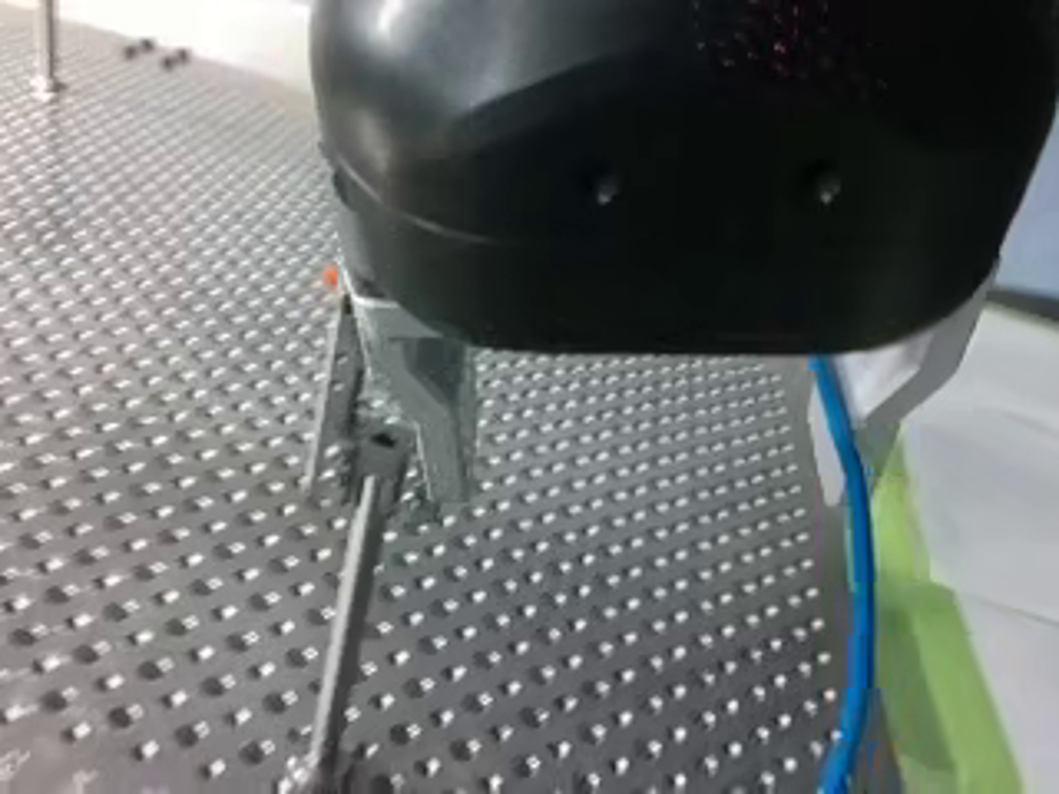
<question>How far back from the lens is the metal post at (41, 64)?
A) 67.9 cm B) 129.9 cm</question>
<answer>A</answer>
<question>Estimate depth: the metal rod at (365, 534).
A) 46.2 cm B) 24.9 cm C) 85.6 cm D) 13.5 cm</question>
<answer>B</answer>
